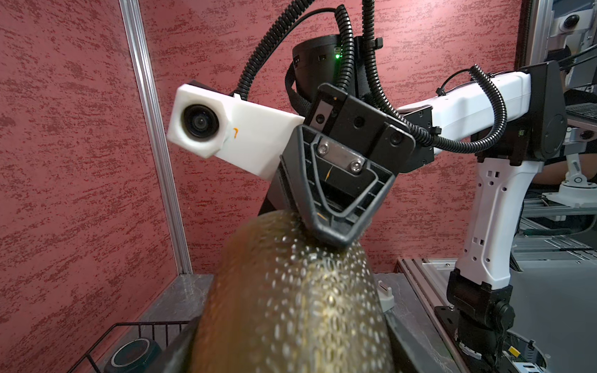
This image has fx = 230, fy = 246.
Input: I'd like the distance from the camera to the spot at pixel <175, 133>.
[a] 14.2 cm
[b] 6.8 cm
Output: [a]
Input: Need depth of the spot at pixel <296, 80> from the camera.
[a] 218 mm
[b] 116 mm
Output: [a]
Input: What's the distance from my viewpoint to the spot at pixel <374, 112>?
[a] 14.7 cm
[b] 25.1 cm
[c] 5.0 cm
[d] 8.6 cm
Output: [a]
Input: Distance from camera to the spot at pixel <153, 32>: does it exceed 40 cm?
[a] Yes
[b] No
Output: [a]
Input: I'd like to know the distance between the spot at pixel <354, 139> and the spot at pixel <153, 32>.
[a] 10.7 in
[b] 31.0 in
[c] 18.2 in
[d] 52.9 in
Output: [b]
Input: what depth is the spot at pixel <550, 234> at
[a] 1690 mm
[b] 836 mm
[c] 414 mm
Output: [b]
